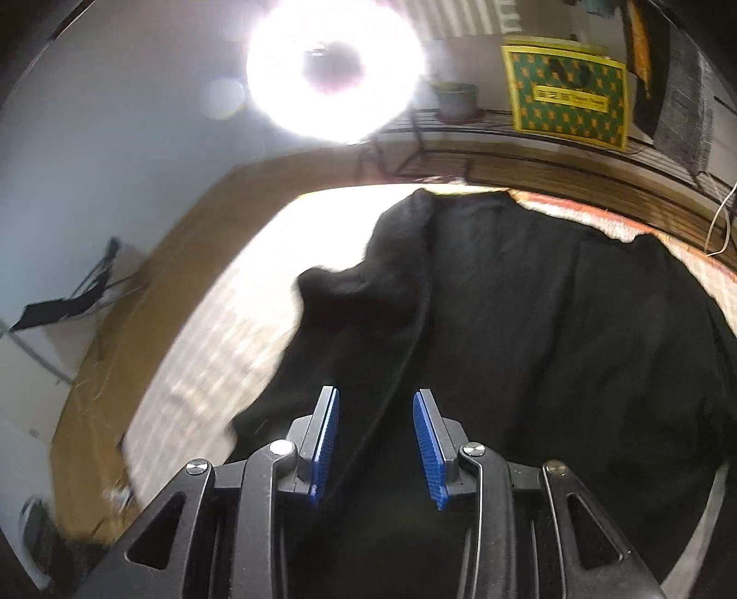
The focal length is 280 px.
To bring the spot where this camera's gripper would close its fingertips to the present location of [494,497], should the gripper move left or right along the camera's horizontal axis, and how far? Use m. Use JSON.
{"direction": "right", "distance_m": 0.029}

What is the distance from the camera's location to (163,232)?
5.676 ft

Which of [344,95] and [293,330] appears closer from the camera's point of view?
[293,330]

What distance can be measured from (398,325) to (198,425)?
10.23 inches

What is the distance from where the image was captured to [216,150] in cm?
175.7

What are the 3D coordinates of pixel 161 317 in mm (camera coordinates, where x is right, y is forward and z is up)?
(-989, 1096, 14)

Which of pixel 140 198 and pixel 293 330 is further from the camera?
pixel 140 198

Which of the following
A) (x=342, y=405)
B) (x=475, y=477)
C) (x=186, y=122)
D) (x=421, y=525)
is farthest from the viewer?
(x=186, y=122)

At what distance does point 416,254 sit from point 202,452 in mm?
316

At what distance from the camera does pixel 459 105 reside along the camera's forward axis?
660 millimetres

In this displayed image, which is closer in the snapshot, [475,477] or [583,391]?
[475,477]

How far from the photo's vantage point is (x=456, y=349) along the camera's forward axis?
210 mm

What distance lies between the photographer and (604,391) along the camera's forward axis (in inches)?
5.90

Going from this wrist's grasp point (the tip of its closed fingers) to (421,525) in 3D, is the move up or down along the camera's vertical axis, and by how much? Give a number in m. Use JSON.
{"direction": "down", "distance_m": 0.098}

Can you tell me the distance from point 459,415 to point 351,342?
113mm

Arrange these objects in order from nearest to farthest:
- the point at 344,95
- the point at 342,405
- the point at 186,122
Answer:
the point at 342,405, the point at 344,95, the point at 186,122

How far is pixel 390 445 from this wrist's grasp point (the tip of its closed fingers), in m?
0.08

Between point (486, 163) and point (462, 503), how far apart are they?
113.5 cm

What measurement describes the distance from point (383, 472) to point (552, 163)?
1126 mm

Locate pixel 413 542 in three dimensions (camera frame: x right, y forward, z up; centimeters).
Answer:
(2.9, 14.4, -14.7)

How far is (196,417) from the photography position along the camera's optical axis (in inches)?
11.19

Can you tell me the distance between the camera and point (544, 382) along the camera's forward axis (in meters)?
0.17

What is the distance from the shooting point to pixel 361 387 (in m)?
0.22

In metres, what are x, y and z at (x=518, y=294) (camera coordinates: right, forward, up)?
(0.126, 0.216, 0.022)

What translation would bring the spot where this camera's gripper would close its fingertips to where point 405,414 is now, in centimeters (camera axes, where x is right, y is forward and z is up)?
(2.5, 6.8, -3.2)

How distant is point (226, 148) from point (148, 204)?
2.568 ft

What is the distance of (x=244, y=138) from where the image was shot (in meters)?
1.81
